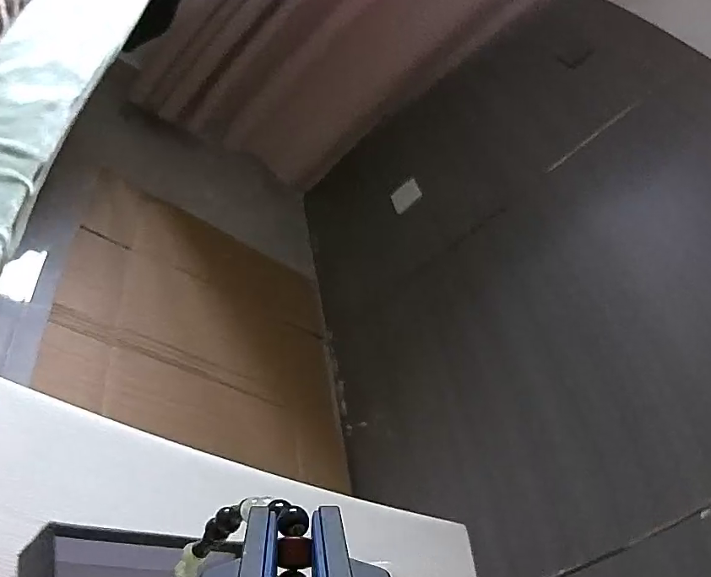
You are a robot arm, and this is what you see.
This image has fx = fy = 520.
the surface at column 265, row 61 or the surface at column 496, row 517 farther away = surface at column 265, row 61
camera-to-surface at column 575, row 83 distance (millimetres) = 1113
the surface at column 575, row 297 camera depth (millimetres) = 890
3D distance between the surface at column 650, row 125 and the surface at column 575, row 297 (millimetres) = 421
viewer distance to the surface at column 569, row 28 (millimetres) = 1204
